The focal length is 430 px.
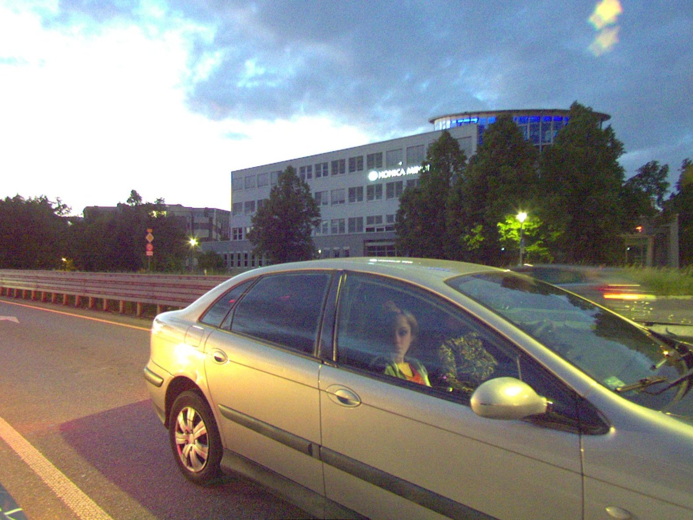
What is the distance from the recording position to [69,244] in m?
53.0

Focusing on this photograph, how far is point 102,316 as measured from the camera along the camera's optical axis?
1181 cm

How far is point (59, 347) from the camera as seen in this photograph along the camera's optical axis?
295 inches

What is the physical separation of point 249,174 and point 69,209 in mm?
28968

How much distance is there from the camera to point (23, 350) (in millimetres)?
7134

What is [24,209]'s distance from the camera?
4902cm

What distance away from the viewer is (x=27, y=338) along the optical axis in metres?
8.32

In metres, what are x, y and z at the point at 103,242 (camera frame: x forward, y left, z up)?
(61.06, 35.49, 2.44)

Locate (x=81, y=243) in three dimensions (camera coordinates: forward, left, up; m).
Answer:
(65.37, 41.57, 2.54)

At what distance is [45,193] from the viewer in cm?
7190

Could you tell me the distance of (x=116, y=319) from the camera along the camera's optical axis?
11.2m

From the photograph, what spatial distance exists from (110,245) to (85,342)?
60107 mm

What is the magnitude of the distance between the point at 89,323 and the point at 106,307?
2.61 meters

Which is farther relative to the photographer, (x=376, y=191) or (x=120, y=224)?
(x=120, y=224)

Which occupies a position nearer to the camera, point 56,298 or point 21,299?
point 56,298

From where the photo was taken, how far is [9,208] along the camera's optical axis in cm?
4883

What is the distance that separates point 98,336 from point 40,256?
50.1m

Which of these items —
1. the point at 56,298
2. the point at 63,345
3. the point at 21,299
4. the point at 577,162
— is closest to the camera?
the point at 63,345

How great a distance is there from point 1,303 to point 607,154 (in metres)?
33.9

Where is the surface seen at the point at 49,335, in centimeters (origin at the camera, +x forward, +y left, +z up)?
(864, 618, -152)

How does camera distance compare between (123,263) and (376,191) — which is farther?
(123,263)

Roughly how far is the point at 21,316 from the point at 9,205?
48590mm

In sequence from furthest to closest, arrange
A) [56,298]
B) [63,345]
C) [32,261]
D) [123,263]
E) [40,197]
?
[40,197], [123,263], [32,261], [56,298], [63,345]
